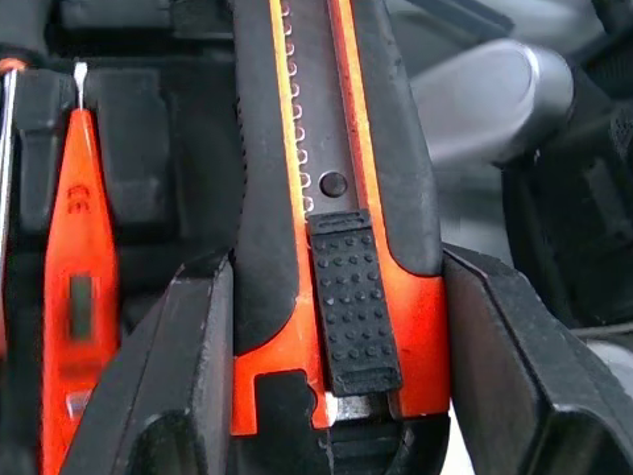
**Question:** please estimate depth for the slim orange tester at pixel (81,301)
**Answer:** 127 mm

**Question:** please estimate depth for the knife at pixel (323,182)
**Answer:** 101 mm

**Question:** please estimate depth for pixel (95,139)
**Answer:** 150 mm

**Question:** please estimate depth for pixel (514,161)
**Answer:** 401 mm

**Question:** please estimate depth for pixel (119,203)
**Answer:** 143 mm

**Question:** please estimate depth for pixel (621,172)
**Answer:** 318 mm

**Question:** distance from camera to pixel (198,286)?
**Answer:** 82 mm

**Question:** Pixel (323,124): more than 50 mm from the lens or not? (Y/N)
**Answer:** Y

